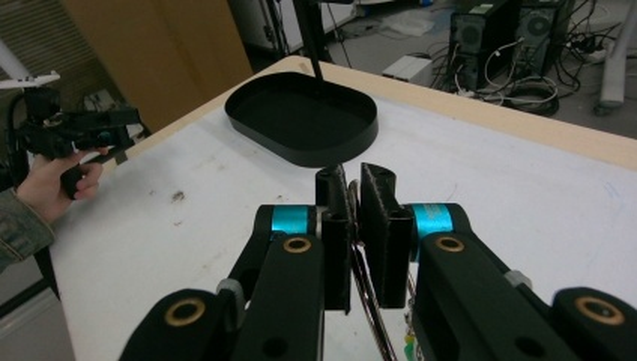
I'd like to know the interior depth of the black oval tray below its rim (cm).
3 centimetres
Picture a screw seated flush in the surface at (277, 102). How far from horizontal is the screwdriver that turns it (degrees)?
88 degrees
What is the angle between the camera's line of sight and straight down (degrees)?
48 degrees
